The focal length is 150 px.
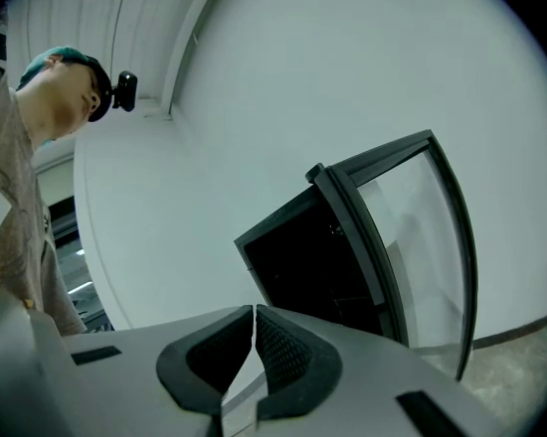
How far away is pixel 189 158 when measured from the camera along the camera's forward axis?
117.6 centimetres

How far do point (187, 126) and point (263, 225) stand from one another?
4.538 ft

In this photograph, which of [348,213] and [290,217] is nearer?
[348,213]

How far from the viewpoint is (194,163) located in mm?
1195

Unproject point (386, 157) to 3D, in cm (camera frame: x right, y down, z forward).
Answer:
(17.7, -9.6, 20.2)

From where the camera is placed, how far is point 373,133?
47.1cm

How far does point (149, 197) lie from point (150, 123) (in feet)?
2.86

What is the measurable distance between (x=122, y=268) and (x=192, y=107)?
4.442 ft

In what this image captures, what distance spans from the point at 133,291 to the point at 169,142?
1.26 metres

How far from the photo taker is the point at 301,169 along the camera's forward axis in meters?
0.69

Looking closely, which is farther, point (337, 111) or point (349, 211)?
point (337, 111)

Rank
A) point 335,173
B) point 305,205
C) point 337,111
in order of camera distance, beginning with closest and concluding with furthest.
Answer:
point 335,173, point 305,205, point 337,111

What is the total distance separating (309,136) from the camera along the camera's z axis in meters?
0.62

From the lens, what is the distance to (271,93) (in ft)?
2.12

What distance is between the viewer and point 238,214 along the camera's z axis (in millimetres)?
1031

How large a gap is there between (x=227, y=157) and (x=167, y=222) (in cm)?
61.2

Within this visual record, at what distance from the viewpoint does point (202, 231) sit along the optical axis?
1014 mm

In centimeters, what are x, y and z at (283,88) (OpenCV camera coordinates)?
(6.4, -61.9, 60.3)

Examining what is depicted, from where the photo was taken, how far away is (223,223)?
113.7 cm

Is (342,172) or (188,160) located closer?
(342,172)

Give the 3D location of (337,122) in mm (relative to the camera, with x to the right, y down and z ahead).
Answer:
(261, -382, 534)

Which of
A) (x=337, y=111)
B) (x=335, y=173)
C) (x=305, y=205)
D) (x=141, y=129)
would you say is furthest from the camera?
(x=141, y=129)

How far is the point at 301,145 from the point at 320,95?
23.0cm
